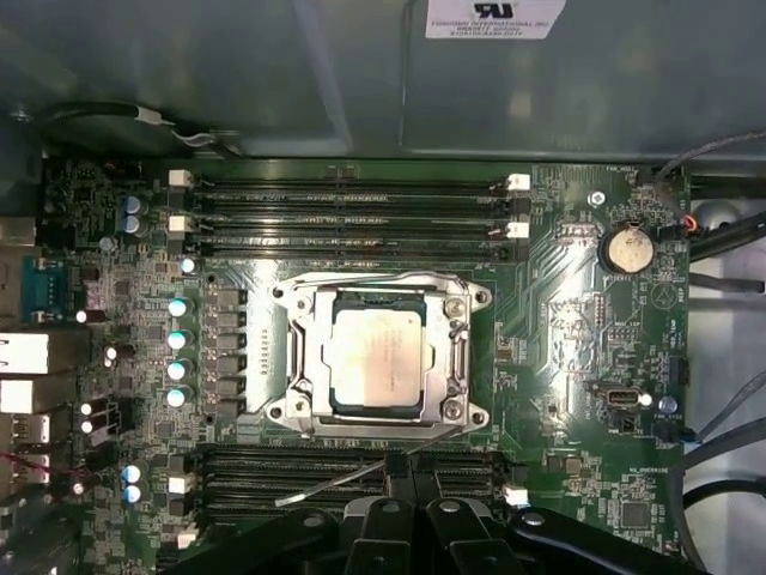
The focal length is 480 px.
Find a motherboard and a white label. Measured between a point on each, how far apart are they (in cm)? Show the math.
Motherboard: at (293, 320), depth ≈ 21.8 cm
White label: at (453, 18), depth ≈ 11.1 cm
Gap in the image plane ≈ 9.6 cm
Depth gap = 21.8 − 11.1 = 10.7 cm
Straight-line distance = √(gap in the image plane² + depth gap²) = √(9.6² + 10.7²) = 14.4 cm
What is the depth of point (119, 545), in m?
0.224
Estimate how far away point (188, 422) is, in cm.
22.3
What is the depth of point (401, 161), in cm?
21.9
